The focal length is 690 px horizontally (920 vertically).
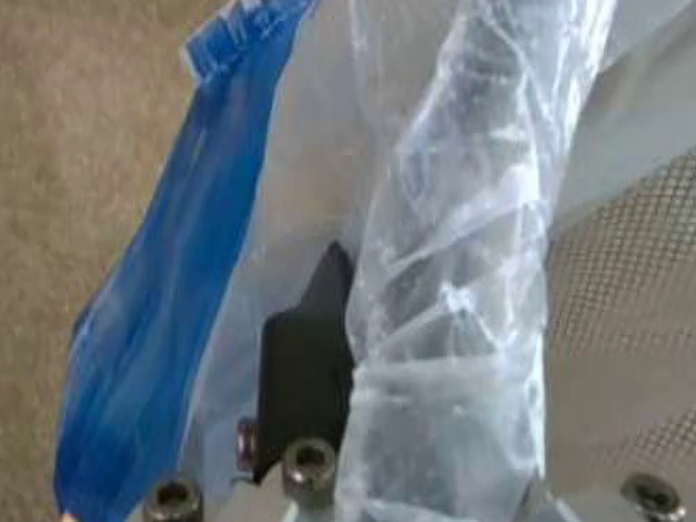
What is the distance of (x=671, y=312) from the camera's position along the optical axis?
0.753ft

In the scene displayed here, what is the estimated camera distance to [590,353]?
0.794ft

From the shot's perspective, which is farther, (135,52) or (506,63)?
(135,52)

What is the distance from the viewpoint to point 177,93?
1.736ft

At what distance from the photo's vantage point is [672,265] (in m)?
0.22

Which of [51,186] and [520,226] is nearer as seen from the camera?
[520,226]

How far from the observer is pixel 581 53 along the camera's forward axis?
0.352 feet

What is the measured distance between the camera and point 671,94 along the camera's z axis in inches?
6.95

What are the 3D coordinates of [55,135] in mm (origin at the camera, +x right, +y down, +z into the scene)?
(-203, -66, 465)

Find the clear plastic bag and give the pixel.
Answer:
[455, 287]

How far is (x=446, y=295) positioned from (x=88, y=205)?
0.42 meters

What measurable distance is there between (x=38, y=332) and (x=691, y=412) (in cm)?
35.8

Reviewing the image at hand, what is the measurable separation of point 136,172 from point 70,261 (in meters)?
0.07

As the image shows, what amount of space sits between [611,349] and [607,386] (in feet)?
0.03

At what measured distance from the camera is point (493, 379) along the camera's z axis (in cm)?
9.7

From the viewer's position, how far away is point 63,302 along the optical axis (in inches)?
17.02

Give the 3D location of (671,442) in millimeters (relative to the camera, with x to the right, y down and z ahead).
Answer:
(106, 45, 232)
